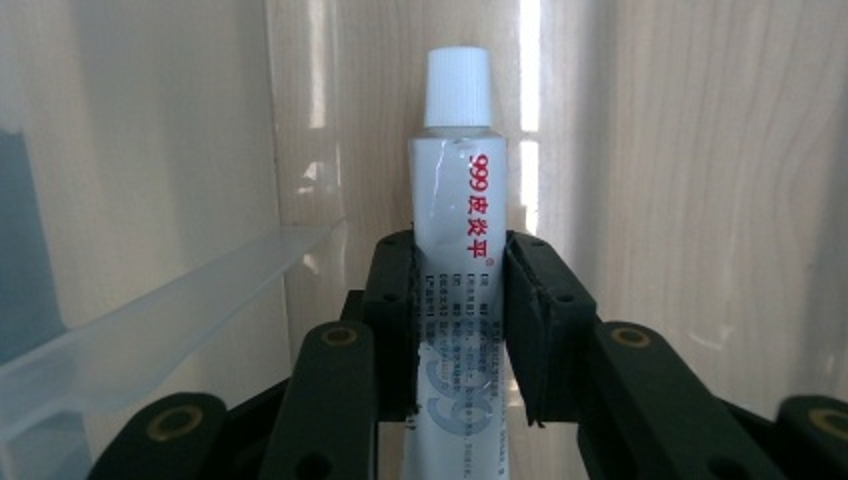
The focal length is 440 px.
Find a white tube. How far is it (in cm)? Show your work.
Position in the image: (457, 151)
Opposite edges: (421, 264), (501, 264)
Span in pixels = 501 - 421 = 80 px
Actual span ≈ 1.7 cm
Depth = focal length · actual span / span in pixels = 440 · 1.7 / 80 = 9.3 cm
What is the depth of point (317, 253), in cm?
13.2
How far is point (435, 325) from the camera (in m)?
0.095
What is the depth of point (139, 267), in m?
0.133
